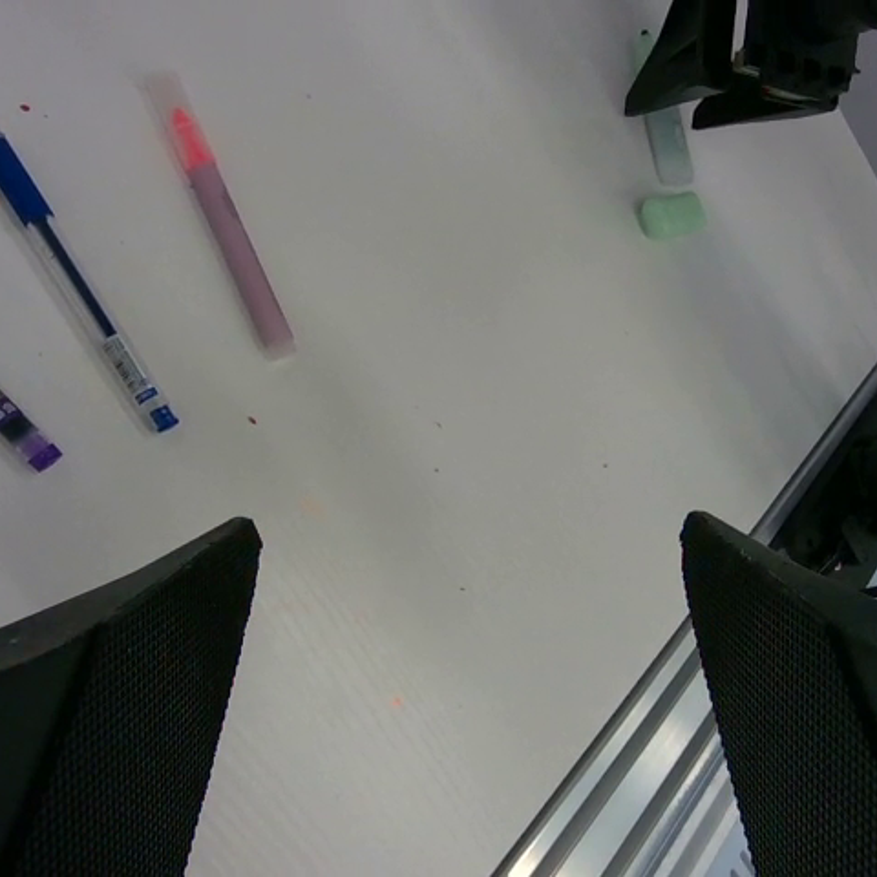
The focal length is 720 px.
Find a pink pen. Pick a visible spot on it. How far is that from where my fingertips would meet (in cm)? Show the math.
Where the fingertips would meet: pixel (464, 531), depth ≈ 14.9 cm
Pink pen: pixel (192, 150), depth ≈ 28.0 cm
Forward = object depth − fingertip depth = 28.0 − 14.9 = 13.1 cm
Right of the fingertips ≈ -10.9 cm
Down from the fingertips ≈ -13.3 cm
Straight-line distance = √(forward² + right² + down²) = √(13.1² + (-10.9)² + (-13.3)²) = 21.6 cm
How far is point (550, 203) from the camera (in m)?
0.383
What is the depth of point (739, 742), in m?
0.117
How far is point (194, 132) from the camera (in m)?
0.283
